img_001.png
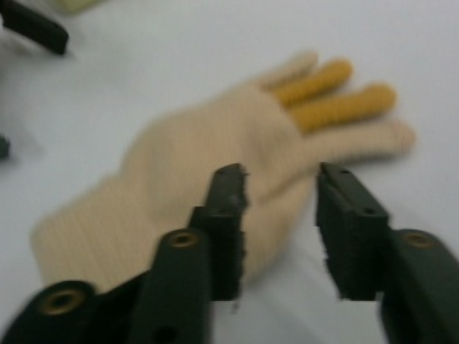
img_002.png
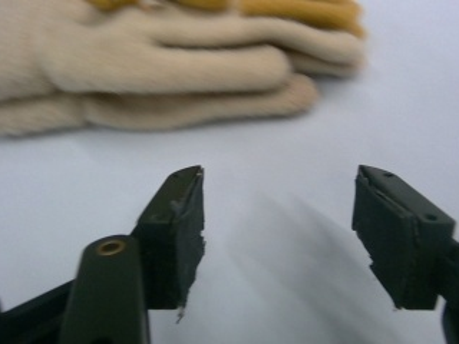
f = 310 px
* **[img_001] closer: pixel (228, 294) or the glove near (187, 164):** pixel (228, 294)
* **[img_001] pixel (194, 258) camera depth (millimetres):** 65
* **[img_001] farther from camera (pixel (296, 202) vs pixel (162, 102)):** pixel (162, 102)
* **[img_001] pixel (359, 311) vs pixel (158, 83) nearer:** pixel (359, 311)
